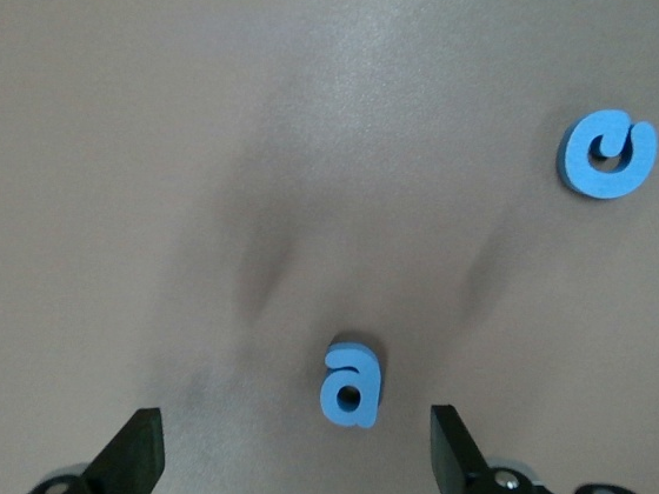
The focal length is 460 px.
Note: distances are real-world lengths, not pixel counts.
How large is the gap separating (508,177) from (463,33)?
0.056 meters

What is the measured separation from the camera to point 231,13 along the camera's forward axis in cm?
17.0

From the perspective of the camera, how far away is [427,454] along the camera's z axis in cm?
19.6

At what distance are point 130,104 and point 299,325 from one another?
0.111m

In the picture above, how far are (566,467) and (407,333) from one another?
9.1cm

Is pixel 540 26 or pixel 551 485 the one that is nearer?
pixel 540 26

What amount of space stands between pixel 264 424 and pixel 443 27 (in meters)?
0.176

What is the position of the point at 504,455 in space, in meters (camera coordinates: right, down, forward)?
(0.075, 0.089, 0.194)

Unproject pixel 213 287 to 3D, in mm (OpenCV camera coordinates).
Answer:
(-48, 17, 188)

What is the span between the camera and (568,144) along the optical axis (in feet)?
0.542

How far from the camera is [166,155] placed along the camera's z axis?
0.592ft

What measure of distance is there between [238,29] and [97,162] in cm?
7.7

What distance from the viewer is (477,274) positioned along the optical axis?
0.595ft

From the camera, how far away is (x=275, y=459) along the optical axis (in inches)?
7.87

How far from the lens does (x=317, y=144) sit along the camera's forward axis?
0.580ft

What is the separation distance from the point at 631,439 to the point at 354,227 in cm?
14.6

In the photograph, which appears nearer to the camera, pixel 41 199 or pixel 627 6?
pixel 627 6

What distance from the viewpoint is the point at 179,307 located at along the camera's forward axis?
0.625 ft

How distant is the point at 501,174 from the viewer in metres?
0.175

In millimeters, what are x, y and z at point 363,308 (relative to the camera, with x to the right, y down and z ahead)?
(14, 25, 187)

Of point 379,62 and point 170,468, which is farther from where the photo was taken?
point 170,468
